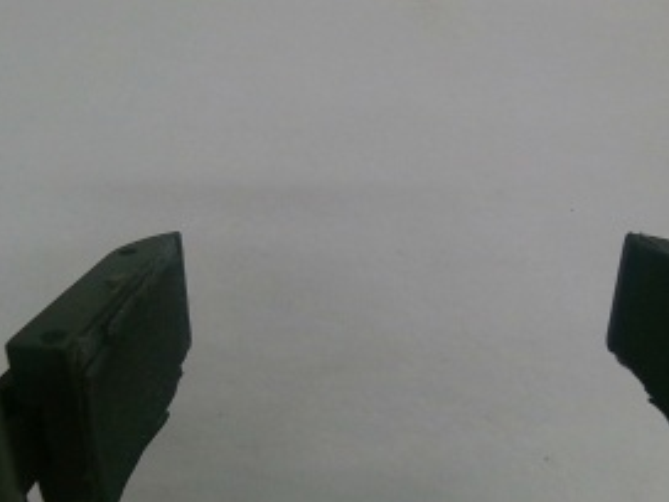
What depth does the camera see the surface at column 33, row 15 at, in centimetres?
The depth is 20.6 centimetres.

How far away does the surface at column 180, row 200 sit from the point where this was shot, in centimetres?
16.7 centimetres or so.

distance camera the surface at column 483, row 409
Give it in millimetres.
It's 143 millimetres away.

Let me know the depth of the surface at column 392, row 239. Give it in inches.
Its depth is about 6.8 inches.

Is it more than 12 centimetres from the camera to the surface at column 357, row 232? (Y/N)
Y

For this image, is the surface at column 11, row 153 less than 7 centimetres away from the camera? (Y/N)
N

